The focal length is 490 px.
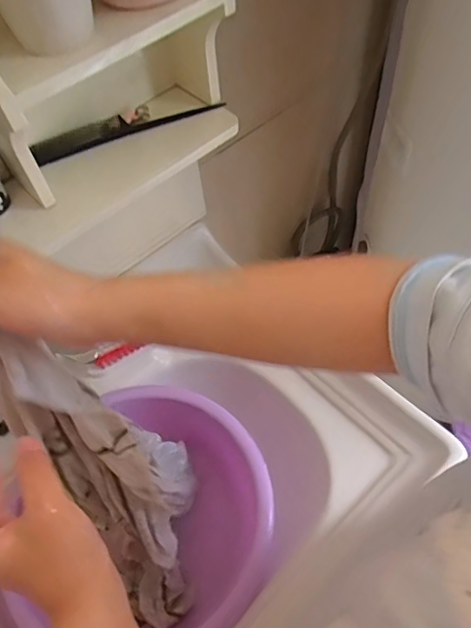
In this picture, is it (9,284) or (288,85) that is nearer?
(9,284)

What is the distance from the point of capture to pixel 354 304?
295 mm

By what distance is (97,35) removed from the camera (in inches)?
15.65

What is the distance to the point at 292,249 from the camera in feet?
3.190

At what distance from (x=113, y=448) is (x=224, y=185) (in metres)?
0.520

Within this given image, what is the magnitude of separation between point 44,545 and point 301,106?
28.68 inches

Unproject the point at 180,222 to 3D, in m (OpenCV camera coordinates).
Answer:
(-0.078, -0.130, 0.699)

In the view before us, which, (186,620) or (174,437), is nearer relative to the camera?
(186,620)

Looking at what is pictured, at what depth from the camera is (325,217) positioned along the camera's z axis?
40.31 inches

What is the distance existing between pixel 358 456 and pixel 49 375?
1.372ft

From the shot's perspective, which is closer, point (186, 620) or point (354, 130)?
point (186, 620)

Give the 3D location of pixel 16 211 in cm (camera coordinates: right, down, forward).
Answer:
(-21.6, -10.0, 48.5)

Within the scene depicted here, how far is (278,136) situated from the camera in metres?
0.811

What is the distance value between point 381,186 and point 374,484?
1.396 feet

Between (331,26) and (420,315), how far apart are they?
2.008ft

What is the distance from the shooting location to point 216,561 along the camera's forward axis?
61.7 centimetres

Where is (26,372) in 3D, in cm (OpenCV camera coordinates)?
(-13.3, 3.7, 31.4)

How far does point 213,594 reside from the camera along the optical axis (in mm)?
591

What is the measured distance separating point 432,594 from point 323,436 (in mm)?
403

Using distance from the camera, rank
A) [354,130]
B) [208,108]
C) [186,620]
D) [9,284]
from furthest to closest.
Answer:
[354,130] > [186,620] > [208,108] > [9,284]

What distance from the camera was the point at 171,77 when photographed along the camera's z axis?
549 mm

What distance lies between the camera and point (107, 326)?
11.04 inches

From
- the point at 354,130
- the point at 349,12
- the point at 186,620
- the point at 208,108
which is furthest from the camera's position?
the point at 354,130
